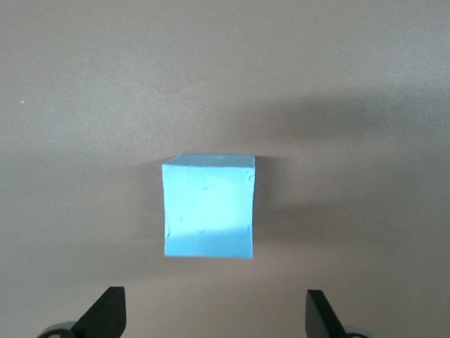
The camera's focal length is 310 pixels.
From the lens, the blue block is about 181 millimeters away.
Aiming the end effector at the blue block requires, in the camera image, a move up.
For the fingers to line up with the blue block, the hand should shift 5 millimeters left.
